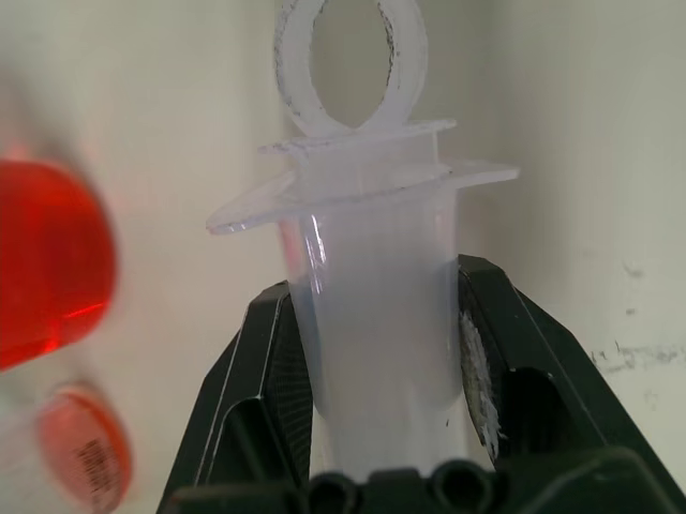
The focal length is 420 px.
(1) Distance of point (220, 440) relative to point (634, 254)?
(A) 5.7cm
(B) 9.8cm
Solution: (B) 9.8cm
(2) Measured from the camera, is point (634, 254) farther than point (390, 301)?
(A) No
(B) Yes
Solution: (B) Yes
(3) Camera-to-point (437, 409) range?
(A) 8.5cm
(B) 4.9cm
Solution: (A) 8.5cm
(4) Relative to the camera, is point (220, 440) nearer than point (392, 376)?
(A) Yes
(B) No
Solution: (A) Yes
